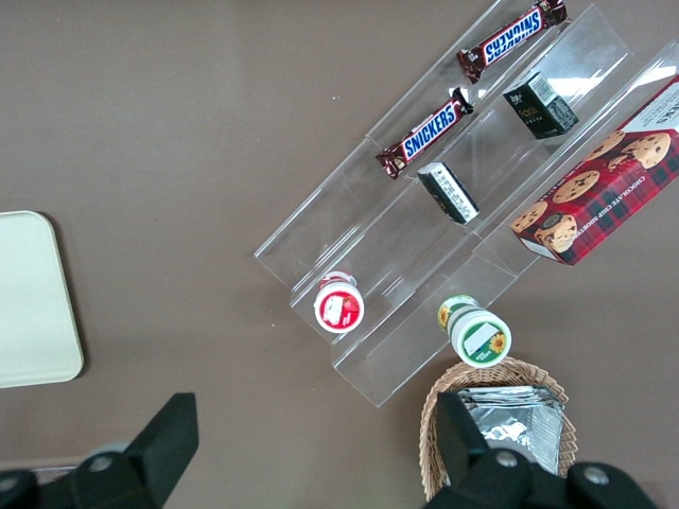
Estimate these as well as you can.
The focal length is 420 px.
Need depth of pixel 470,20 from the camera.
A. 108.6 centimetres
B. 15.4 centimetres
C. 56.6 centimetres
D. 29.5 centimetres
C. 56.6 centimetres
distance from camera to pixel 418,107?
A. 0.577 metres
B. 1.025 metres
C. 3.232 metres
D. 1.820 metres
A. 0.577 metres
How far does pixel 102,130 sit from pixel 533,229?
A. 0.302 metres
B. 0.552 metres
B. 0.552 metres
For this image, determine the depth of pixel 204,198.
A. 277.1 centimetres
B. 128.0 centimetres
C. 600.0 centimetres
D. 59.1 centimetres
D. 59.1 centimetres
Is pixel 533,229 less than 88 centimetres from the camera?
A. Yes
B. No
A. Yes
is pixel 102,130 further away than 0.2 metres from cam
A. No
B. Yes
B. Yes
